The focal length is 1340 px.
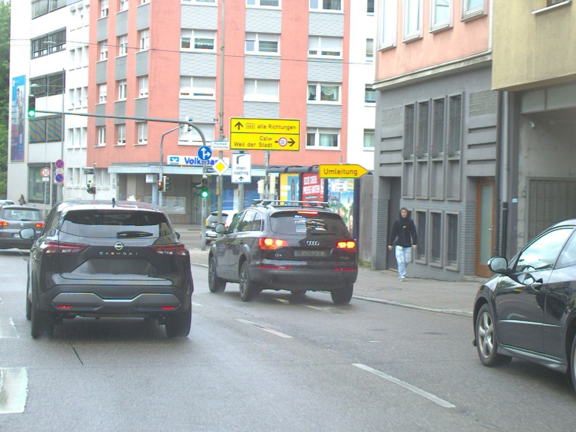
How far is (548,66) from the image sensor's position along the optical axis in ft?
82.5

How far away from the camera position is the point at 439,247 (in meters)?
33.0

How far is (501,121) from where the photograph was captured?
29.0 m

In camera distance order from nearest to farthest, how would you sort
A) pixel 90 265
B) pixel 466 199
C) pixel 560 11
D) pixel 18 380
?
pixel 18 380 → pixel 90 265 → pixel 560 11 → pixel 466 199

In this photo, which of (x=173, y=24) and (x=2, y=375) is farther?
(x=173, y=24)

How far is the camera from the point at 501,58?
28.3 metres

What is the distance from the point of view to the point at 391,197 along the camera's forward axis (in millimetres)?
37820

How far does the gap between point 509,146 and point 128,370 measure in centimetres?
1713

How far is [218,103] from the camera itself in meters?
79.7

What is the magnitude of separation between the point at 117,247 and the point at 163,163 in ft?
214

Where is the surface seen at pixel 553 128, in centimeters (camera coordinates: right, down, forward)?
(550, -179, 2769)

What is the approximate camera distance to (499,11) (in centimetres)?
2868

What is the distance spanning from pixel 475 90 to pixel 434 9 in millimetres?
3501

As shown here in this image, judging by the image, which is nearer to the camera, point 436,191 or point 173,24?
point 436,191

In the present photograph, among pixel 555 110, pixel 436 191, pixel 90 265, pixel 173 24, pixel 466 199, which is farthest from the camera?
pixel 173 24

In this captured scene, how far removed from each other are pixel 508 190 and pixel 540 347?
663 inches

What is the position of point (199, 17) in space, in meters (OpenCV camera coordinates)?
(-5.23, -11.70, 79.38)

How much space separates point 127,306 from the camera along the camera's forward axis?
14.4 meters

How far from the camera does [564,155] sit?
27760 mm

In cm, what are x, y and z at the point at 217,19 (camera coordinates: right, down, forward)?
(-418, -1159, 7957)

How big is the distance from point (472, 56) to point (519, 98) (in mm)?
3186

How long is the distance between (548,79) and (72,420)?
57.2ft

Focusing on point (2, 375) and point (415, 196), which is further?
point (415, 196)
